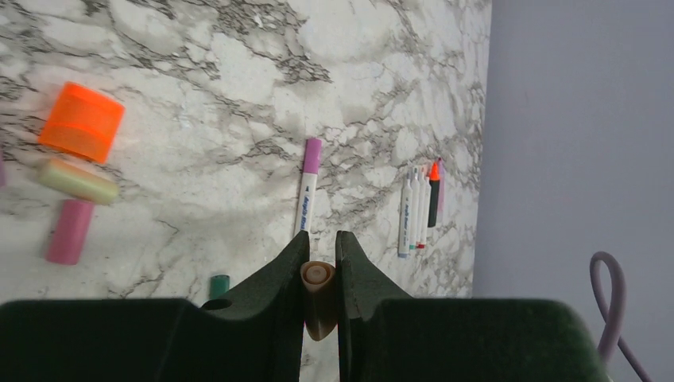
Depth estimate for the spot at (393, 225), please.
17.6 inches
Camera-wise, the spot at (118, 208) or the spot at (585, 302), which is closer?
The spot at (118, 208)
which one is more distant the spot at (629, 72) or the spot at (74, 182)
The spot at (629, 72)
